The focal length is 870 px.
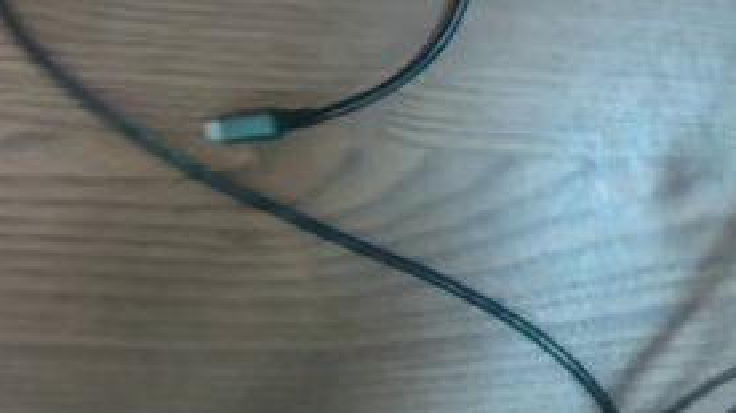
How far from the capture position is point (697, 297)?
0.339 meters

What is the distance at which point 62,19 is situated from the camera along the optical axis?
1.186 ft

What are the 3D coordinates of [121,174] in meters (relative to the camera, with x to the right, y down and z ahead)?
(-0.091, -0.011, 0.360)

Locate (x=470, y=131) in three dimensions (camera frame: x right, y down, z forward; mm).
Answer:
(41, -29, 347)

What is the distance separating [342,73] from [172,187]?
3.10 inches

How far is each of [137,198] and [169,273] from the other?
0.031 meters

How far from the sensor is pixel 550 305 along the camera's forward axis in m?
0.345

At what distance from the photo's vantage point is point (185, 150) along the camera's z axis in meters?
0.358

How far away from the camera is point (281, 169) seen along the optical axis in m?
0.354

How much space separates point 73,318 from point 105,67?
96 mm

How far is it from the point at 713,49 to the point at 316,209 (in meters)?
0.171

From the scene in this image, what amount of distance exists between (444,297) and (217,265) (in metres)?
0.089

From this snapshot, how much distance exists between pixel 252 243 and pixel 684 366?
0.181 metres

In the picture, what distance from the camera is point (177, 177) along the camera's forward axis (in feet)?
1.175

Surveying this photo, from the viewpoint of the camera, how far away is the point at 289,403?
13.98 inches

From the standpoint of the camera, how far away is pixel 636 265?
341mm

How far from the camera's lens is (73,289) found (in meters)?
0.362

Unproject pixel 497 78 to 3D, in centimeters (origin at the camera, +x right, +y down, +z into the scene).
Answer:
(5.2, -5.0, 34.6)
